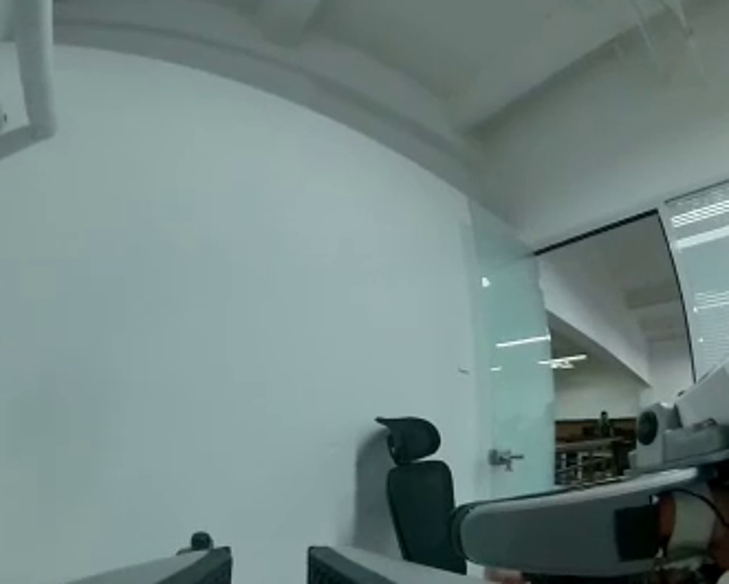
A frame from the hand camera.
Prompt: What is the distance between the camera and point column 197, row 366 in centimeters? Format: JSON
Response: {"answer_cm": 91.9}

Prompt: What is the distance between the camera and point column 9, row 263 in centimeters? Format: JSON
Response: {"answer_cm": 66.2}

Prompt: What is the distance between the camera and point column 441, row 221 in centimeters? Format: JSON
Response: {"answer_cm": 220.6}

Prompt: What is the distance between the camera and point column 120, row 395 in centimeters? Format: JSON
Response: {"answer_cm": 73.5}

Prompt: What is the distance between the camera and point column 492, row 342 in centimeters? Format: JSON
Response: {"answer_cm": 208.0}

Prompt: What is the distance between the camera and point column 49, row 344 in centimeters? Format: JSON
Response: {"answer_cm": 65.8}

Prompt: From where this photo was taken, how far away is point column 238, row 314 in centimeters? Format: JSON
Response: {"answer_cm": 108.7}

